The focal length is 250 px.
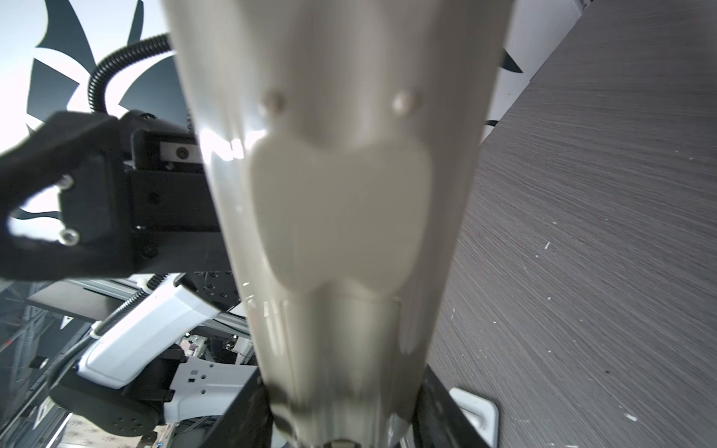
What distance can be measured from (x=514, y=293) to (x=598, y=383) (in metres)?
0.116

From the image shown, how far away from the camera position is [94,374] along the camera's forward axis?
0.287 metres

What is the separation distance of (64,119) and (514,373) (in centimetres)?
43.7

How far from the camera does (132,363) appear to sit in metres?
0.290

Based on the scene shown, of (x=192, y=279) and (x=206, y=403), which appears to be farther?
(x=206, y=403)

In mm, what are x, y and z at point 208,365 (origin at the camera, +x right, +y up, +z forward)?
(-194, -189, 365)

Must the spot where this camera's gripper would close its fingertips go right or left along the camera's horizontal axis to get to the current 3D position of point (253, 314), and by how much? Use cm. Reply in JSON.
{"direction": "left", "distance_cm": 2.3}

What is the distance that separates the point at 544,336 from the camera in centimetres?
29.8

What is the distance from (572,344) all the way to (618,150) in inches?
9.20

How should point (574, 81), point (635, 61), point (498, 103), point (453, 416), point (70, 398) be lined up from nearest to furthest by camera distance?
point (453, 416) → point (70, 398) → point (635, 61) → point (574, 81) → point (498, 103)

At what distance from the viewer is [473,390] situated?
0.339 meters

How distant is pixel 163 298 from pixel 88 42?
457 mm

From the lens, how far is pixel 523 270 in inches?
13.73

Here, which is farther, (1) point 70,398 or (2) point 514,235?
(2) point 514,235

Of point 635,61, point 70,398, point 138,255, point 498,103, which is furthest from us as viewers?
point 498,103

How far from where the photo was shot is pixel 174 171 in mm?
134

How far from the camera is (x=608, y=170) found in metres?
0.314

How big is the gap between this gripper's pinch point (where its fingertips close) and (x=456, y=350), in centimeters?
36.1

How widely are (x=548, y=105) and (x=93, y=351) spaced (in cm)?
72.6

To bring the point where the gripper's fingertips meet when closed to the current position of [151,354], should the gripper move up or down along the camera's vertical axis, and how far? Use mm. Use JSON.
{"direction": "down", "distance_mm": 88}

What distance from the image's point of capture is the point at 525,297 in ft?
1.092

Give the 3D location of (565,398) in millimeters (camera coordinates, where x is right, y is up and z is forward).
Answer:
(234, -168, 261)

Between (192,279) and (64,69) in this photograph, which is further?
(64,69)

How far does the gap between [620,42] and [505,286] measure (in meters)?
0.377

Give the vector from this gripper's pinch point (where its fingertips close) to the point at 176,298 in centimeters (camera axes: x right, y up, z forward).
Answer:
(-16.5, -1.7, 15.7)

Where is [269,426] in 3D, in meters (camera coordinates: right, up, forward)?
(-0.024, -0.062, 0.083)

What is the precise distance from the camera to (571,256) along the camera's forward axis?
0.309m
